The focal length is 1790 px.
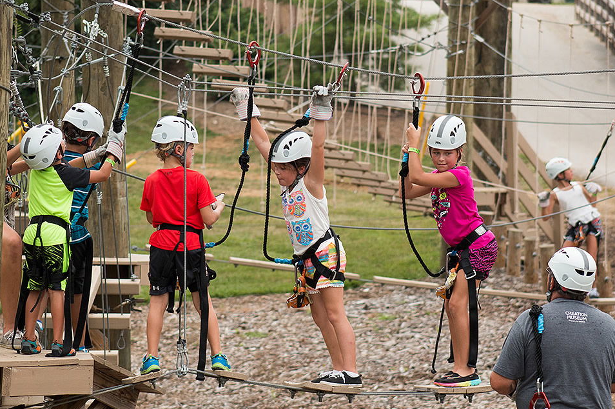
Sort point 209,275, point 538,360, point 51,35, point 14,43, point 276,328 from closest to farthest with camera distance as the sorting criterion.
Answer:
point 538,360, point 209,275, point 14,43, point 51,35, point 276,328

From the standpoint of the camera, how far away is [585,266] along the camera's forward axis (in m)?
8.64

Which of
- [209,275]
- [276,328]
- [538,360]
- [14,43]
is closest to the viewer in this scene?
[538,360]

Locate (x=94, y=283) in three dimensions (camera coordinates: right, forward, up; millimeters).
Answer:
(-1561, 13085, -578)

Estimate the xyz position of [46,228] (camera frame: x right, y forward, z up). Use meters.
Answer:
(-1.43, 9.76, -0.13)

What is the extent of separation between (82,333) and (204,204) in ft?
3.28

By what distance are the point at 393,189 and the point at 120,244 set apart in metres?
7.88

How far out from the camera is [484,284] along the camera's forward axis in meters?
23.1

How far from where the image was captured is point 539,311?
858cm

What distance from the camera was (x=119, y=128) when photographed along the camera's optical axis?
9.63m

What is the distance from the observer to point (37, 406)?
34.4ft

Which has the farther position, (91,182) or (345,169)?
(345,169)

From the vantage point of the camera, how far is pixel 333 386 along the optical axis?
997cm

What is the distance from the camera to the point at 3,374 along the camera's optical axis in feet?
30.8

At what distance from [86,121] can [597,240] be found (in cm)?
1016

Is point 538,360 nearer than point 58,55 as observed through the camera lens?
Yes

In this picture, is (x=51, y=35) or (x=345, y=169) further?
(x=345, y=169)

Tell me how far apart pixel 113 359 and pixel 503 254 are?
12.0 meters

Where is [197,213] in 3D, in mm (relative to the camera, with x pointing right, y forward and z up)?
(-629, 10226, -54)

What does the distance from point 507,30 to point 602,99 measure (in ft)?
58.7

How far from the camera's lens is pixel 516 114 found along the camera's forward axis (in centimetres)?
4374

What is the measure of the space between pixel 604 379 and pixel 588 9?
38437 millimetres

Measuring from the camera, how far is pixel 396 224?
3133 cm
